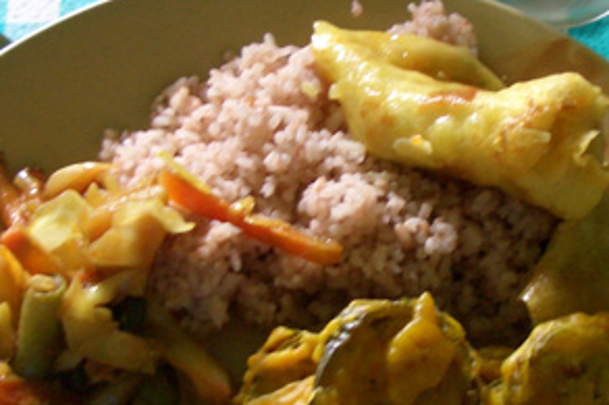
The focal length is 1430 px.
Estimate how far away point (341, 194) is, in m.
0.358
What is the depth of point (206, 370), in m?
0.343
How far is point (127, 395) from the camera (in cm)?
33.9
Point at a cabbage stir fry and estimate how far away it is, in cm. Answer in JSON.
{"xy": [48, 347], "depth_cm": 33.1}
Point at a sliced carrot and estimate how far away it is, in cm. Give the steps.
Location: (248, 221)
Edges: (161, 181), (339, 260)
Size in the image = √((339 − 161)² + (260 − 181)²) = 195 px
Physical size ≈ 4.8 cm
Distance = focal length × physical size / size in the image = 1430 × 4.8 / 195 = 35.2 cm
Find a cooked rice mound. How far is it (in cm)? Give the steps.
Location: (323, 198)
Edges: (111, 136), (531, 268)
Size in the image = √((531 − 111)² + (268 − 136)²) = 440 px
Physical size ≈ 11.1 cm
Distance = focal length × physical size / size in the image = 1430 × 11.1 / 440 = 36.1 cm
